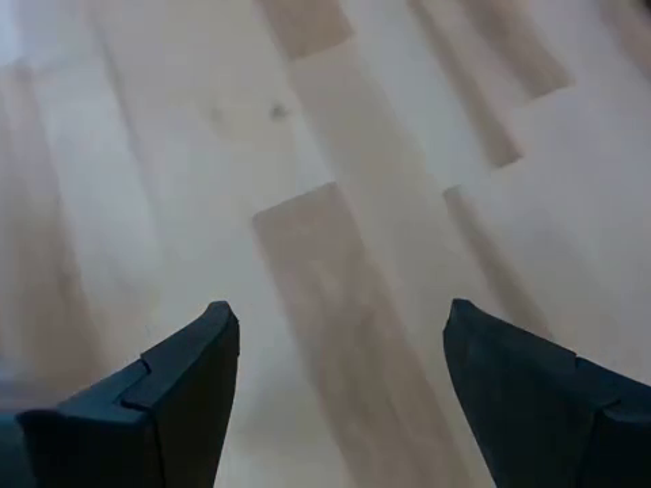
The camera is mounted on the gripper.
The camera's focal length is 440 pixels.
Compute the depth of the surface at 541,323 in camera coordinates.
approximately 197 millimeters

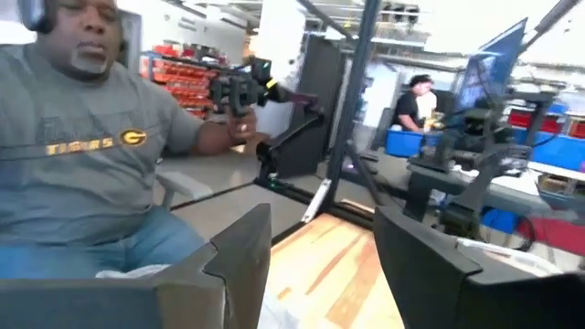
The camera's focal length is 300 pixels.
Compute the depth of the surface at 114,255 in camera coordinates.
approximately 854 millimeters

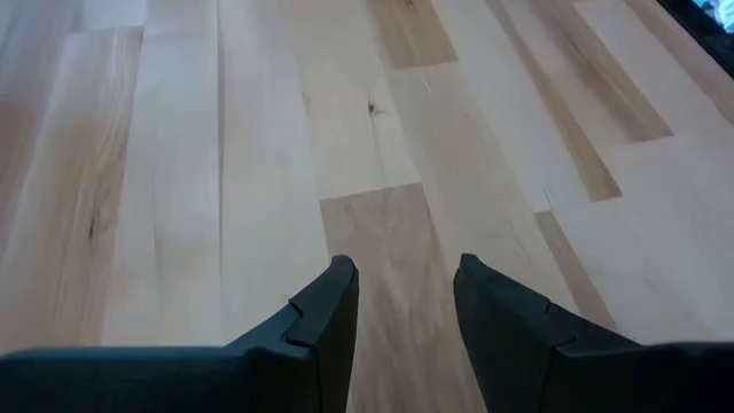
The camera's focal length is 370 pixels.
Compute the depth of the surface at 43,270 in camera coordinates.
approximately 150 millimeters

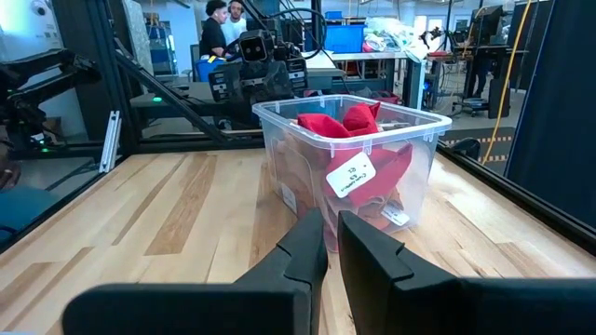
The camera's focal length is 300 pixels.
Compute the depth of the surface at 150,213 in camera coordinates.
approximately 457 millimeters

